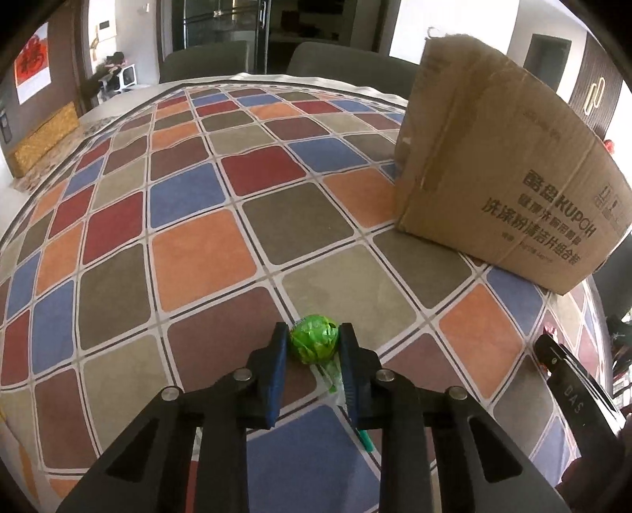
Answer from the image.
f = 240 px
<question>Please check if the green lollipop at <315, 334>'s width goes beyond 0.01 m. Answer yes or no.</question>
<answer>Yes.</answer>
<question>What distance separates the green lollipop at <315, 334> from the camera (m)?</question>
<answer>0.108 m.</answer>
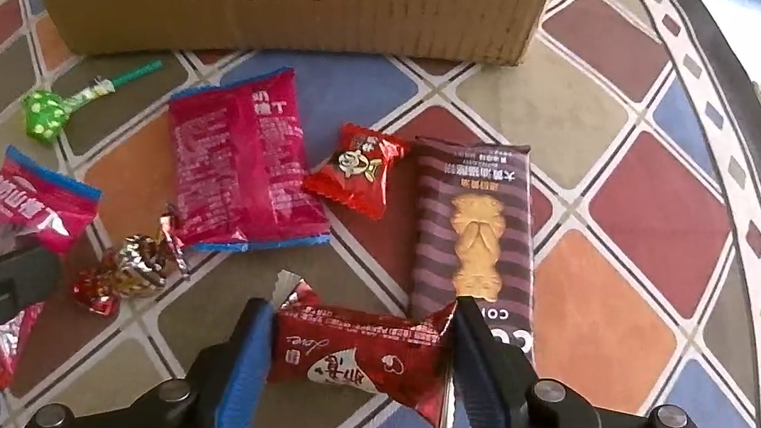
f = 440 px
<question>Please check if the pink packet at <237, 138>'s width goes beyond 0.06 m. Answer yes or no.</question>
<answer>No.</answer>
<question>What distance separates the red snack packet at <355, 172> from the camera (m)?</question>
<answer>0.146 m.</answer>
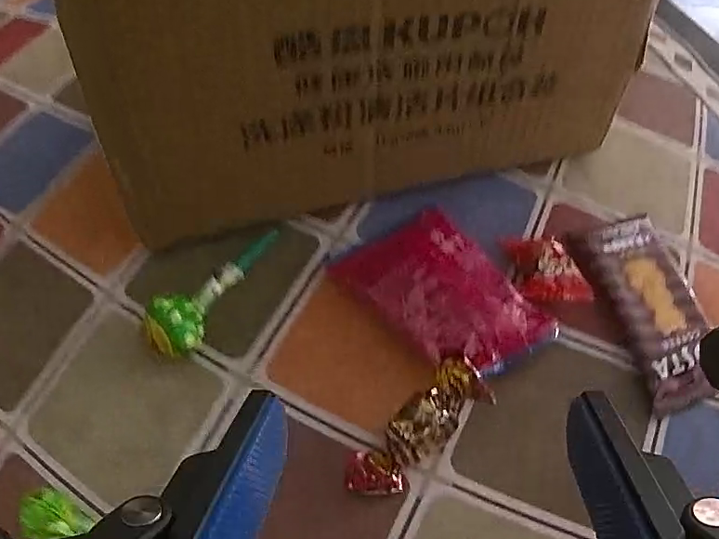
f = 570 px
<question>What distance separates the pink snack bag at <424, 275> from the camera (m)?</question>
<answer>0.221 m.</answer>
